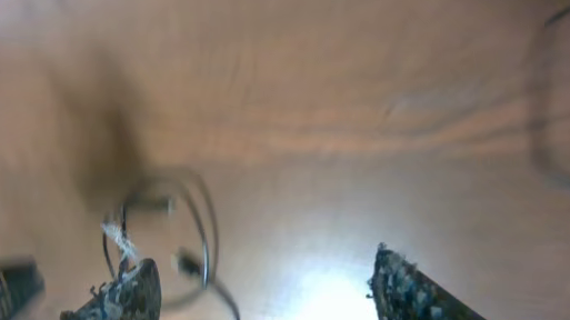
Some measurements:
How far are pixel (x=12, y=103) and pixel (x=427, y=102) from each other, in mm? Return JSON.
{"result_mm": 615}
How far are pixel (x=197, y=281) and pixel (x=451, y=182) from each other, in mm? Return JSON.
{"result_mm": 277}
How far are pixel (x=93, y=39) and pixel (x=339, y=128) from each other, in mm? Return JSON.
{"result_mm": 368}
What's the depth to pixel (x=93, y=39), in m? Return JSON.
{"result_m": 0.475}
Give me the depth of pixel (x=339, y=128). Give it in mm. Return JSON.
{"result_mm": 338}
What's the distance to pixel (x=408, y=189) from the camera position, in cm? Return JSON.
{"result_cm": 31.2}
